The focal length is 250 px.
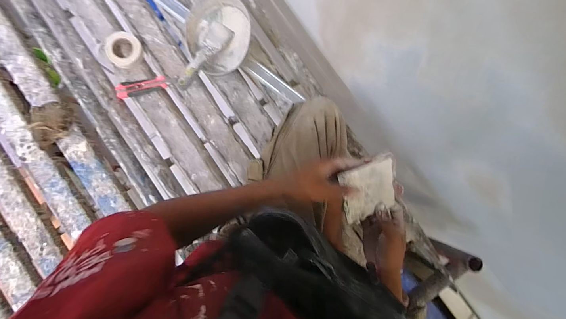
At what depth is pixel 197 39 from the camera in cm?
63.8

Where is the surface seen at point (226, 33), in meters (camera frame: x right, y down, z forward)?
(-0.143, -0.318, 0.624)

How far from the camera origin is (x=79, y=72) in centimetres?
63.5

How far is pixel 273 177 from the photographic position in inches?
20.11

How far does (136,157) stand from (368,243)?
1.939ft

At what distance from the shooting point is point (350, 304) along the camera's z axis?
0.968 feet

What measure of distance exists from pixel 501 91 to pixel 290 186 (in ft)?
1.274

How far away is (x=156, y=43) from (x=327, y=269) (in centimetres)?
69.0

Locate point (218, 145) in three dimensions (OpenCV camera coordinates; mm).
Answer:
(-168, -36, 649)

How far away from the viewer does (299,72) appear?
2.180ft

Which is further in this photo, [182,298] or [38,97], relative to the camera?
[38,97]

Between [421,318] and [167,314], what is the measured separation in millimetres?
690

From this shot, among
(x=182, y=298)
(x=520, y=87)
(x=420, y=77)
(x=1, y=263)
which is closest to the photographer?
(x=182, y=298)

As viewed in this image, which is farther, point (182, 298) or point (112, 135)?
point (112, 135)

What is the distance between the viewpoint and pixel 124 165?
63.2 centimetres

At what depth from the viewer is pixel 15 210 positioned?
24.07 inches

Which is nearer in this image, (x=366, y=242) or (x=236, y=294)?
(x=236, y=294)

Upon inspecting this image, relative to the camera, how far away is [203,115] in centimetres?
65.5

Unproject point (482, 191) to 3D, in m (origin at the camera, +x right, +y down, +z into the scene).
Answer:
(0.472, 0.075, 0.586)

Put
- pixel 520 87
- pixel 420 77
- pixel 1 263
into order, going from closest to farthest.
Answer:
1. pixel 520 87
2. pixel 420 77
3. pixel 1 263

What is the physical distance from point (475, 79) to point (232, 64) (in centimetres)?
52.5

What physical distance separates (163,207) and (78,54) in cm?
57.6

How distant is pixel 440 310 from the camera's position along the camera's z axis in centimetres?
111.4
